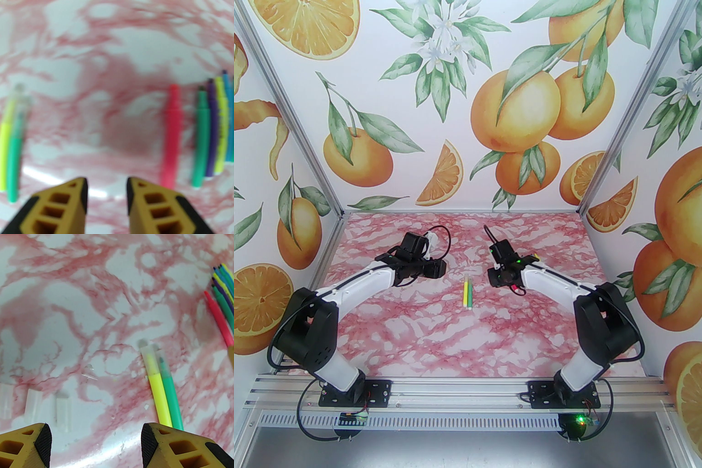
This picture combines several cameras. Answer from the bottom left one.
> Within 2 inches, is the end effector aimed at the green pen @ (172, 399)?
no
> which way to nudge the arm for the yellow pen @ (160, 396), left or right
right
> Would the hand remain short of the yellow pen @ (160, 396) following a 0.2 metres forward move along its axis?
no
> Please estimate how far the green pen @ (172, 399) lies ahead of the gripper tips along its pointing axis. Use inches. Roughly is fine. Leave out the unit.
4
